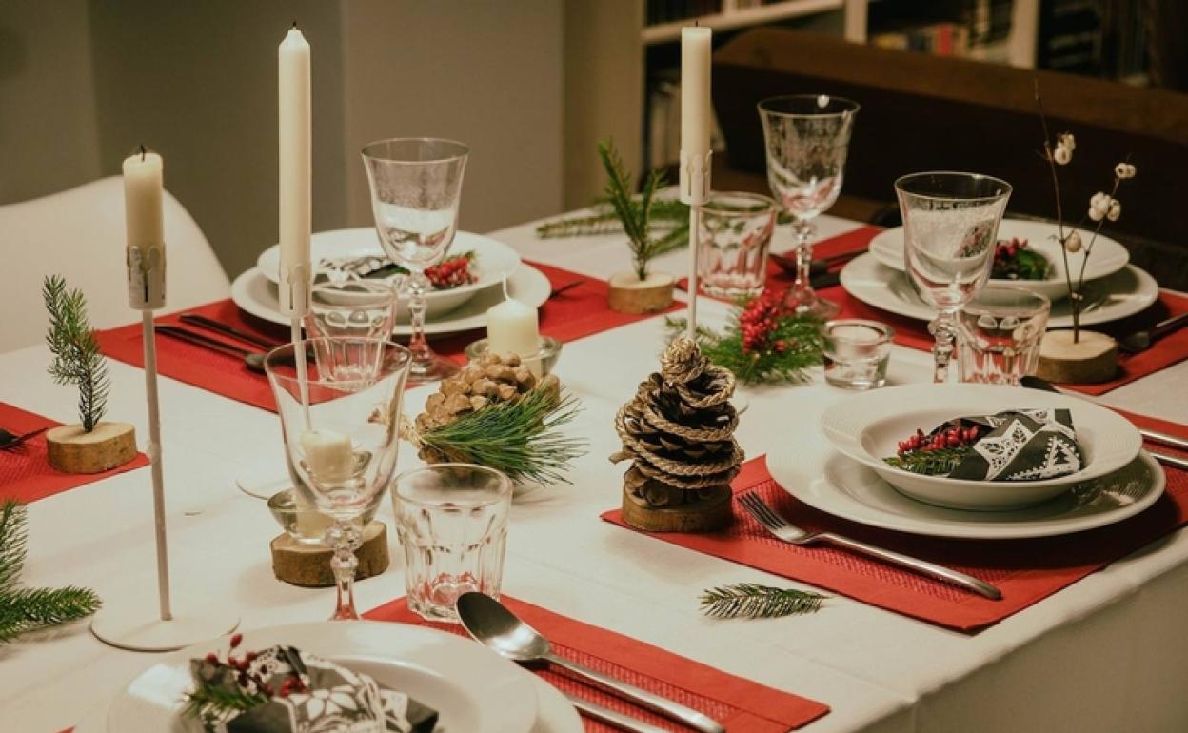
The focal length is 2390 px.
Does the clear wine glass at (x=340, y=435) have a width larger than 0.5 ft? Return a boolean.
False
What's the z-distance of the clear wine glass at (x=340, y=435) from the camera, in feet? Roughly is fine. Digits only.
5
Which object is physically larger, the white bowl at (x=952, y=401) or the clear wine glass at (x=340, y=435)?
white bowl
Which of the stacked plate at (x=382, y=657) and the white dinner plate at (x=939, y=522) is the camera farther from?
white dinner plate
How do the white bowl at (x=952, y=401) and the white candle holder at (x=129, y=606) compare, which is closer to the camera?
white candle holder
